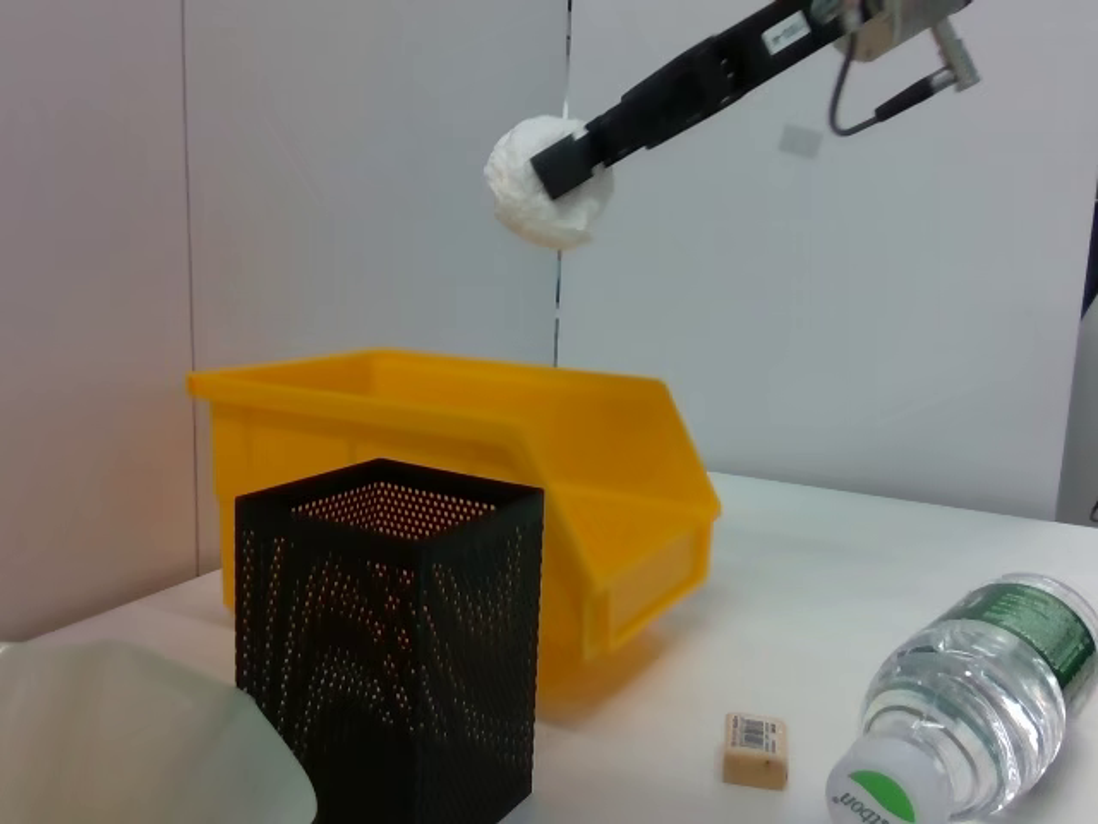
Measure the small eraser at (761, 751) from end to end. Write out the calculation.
Real span ≈ 2.2 cm
Edges: (725, 749), (787, 753)
Span in pixels = √((787 - 725)² + (753 - 749)²) = 62 px
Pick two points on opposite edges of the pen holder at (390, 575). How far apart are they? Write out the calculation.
Real span ≈ 9.5 cm
Edges: (237, 642), (536, 642)
Span in pixels = 536 - 237 = 299 px
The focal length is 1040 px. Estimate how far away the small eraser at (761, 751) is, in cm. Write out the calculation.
Depth = focal length × real span / span in pixels = 1040 × 2.2 / 62 = 36.9 cm
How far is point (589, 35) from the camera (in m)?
0.868
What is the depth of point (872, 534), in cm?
69.6
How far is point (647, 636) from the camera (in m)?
0.514
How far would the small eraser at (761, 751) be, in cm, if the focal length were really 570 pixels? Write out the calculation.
Depth = focal length × real span / span in pixels = 570 × 2.2 / 62 = 20.2 cm
